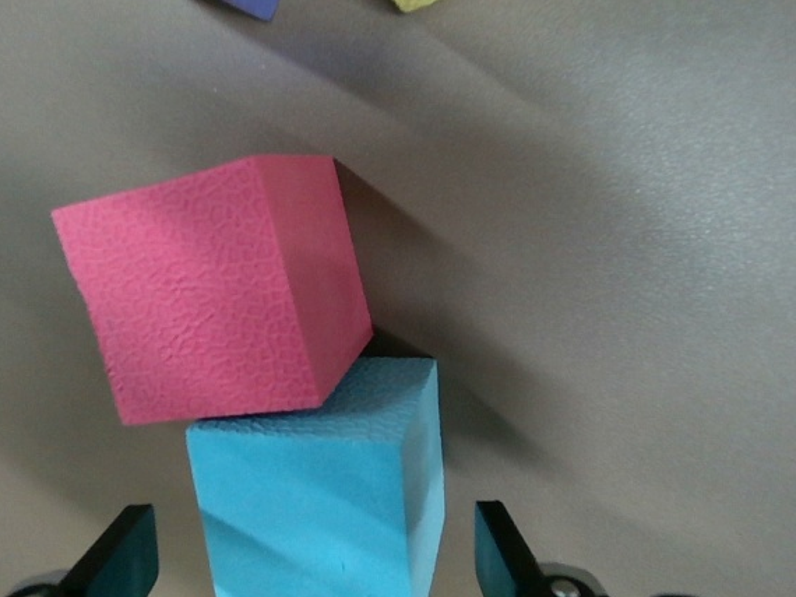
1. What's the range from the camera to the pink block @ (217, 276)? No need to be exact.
Close to 13 centimetres.
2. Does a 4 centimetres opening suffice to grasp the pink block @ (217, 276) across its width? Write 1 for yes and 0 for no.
0
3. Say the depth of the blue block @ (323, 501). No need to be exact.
The camera is 14 centimetres from the blue block @ (323, 501).
